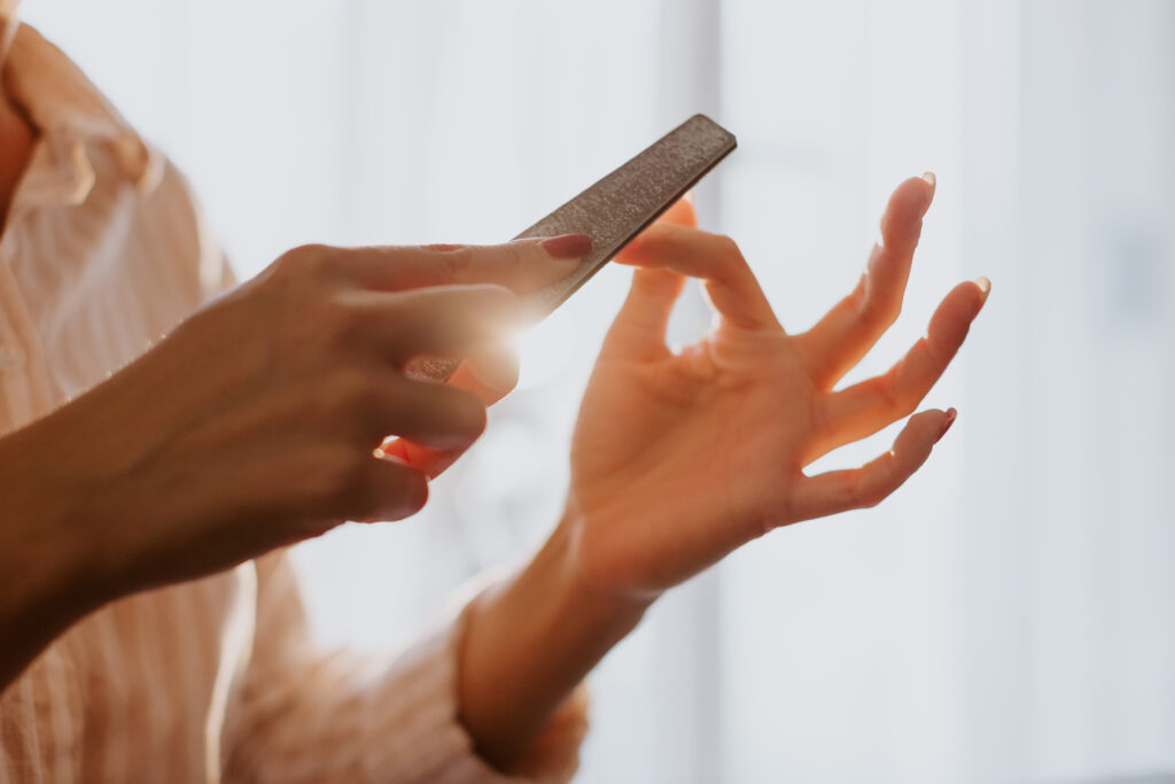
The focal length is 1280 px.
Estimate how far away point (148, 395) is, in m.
0.32
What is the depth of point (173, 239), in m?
0.58
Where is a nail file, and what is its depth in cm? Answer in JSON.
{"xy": [615, 212], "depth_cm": 40.6}
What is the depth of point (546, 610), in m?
0.49
